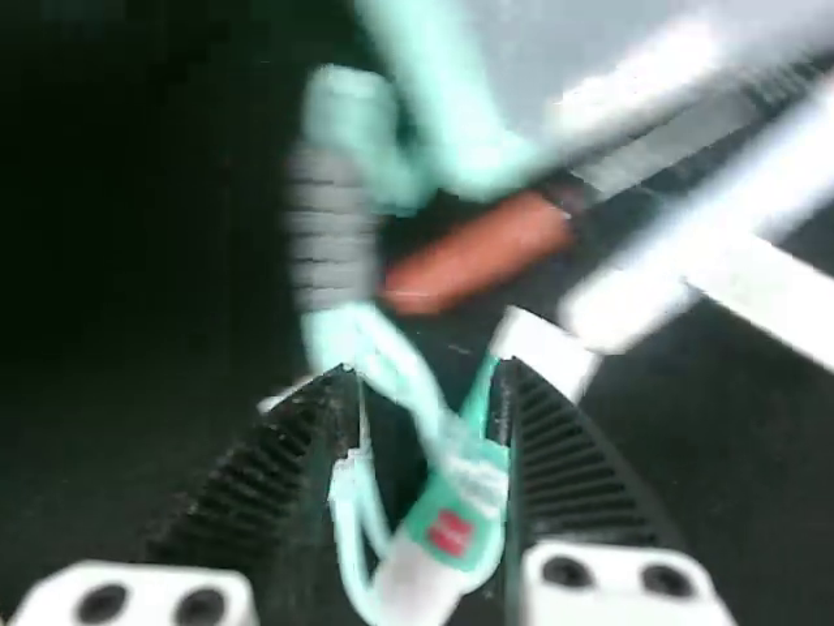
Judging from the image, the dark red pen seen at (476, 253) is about 0.05 metres long.
